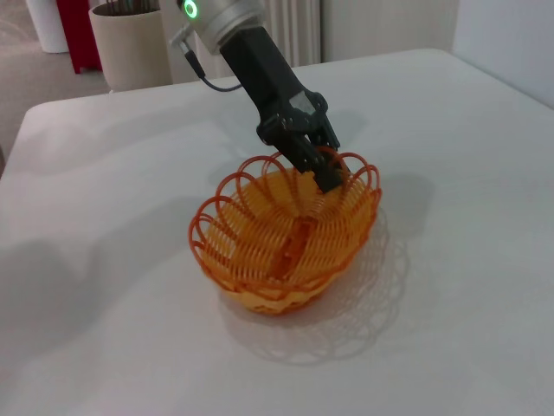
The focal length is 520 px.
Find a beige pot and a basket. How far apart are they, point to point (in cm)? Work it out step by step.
Beige pot: at (130, 41), depth ≈ 207.1 cm
Basket: at (278, 240), depth ≈ 39.6 cm
Difference in the image plane ≈ 90.3 cm
Depth difference = 207.1 - 39.6 = 167.5 cm
Straight-line distance = sqrt(difference in the image plane^2 + depth difference^2) = sqrt(90.3^2 + 167.5^2) = 190.3 cm
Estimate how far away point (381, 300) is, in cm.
35.4
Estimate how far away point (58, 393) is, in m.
0.305
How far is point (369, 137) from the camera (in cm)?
56.7
